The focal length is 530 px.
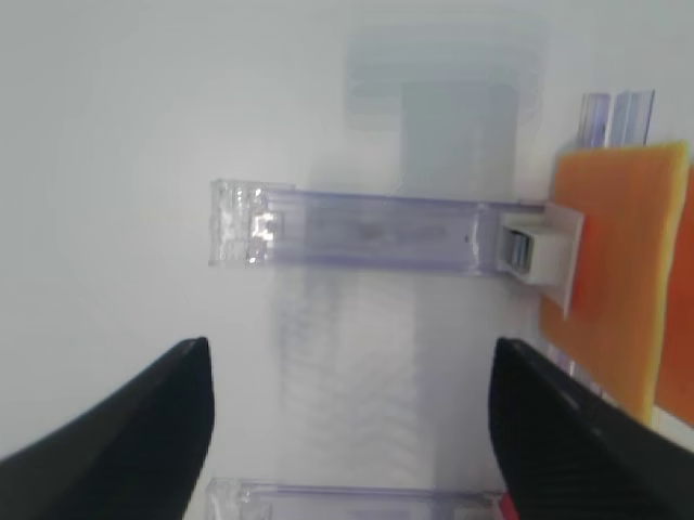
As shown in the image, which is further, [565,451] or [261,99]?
[261,99]

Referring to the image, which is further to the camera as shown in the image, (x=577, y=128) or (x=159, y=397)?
(x=577, y=128)

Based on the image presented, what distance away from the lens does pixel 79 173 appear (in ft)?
0.810

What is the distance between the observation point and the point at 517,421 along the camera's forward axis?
0.103m

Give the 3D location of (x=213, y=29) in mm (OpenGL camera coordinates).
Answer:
(-60, 91, -236)

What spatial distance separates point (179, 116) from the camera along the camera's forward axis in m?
0.243

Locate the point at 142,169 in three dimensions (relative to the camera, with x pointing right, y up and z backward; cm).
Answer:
(-9.5, 3.1, -24.7)

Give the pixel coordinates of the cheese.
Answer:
[618,260]

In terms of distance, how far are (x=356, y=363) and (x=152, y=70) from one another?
167mm

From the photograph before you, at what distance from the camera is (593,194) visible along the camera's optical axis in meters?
0.198

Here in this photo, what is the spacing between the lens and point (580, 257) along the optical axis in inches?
8.04

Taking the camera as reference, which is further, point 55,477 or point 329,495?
point 329,495

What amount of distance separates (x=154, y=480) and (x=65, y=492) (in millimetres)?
28

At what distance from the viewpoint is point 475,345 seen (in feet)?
0.864

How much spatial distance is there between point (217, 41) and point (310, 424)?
18.9cm

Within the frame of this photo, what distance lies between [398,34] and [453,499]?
9.16 inches

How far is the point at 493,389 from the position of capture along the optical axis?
11.6cm

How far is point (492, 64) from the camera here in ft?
0.784
